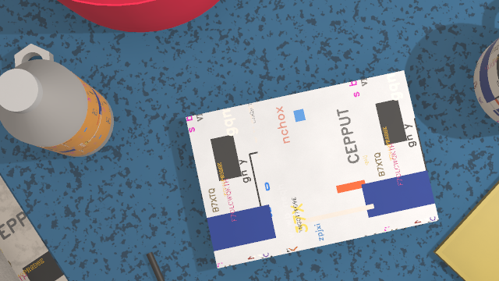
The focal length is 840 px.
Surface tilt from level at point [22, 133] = 64°
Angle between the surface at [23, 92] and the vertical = 90°
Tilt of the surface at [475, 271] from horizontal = 0°
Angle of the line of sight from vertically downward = 5°
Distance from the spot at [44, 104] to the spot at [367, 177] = 30.1 cm
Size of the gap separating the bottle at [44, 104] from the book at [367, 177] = 6.9 cm
